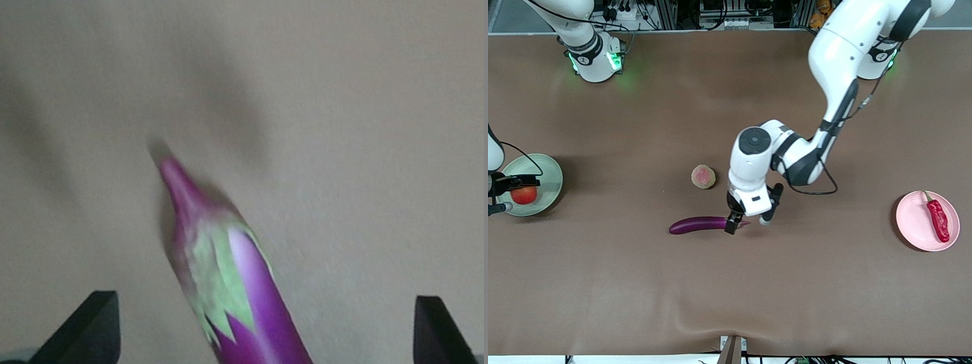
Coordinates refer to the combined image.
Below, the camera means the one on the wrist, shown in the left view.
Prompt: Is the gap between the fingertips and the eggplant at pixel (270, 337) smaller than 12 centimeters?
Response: yes

